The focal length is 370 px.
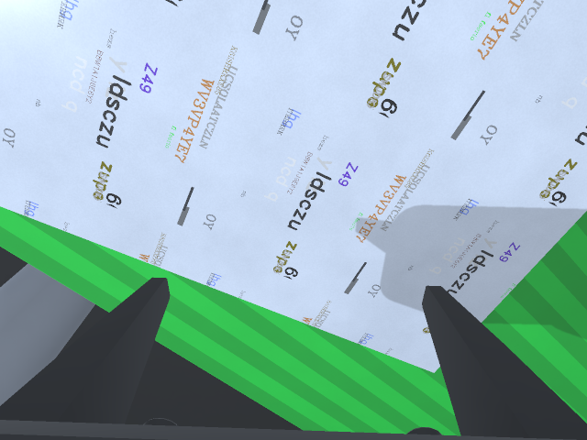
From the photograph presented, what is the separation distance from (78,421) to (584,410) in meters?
0.324

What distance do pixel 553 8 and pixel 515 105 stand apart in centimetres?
3.8

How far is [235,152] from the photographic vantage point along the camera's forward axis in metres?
0.178

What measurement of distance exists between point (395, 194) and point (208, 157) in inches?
3.71

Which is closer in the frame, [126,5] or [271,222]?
[126,5]

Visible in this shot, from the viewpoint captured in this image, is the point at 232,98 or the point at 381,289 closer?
the point at 232,98

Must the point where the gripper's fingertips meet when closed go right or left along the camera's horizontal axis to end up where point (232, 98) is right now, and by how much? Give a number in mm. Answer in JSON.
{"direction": "left", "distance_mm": 28}

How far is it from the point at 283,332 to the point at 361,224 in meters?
0.086

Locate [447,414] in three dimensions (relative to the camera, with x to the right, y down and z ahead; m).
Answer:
(0.108, 0.138, 0.262)

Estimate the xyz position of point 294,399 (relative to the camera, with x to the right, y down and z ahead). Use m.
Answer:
(0.001, 0.124, 0.256)

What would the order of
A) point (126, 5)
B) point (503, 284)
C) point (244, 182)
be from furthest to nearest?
1. point (503, 284)
2. point (244, 182)
3. point (126, 5)

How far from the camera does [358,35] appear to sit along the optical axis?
0.155 metres

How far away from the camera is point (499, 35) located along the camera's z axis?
15.4 centimetres

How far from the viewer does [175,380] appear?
1.280 metres

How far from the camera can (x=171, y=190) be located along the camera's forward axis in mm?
187

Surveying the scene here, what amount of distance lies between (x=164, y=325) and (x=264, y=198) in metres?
0.107

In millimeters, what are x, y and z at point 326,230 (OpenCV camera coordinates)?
(17, 6, 196)

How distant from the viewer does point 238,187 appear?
18.6 cm

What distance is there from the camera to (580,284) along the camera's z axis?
0.211 m

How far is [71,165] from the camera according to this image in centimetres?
18.1

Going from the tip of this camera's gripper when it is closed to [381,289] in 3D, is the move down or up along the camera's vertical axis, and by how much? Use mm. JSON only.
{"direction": "down", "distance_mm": 19}

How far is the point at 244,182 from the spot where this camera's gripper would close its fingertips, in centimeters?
9.0

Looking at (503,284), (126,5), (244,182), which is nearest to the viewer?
(126,5)

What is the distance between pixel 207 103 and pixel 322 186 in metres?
0.066

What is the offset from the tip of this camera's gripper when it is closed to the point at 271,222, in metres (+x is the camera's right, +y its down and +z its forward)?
(-0.012, -0.019, 0.087)

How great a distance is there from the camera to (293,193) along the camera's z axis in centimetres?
18.7
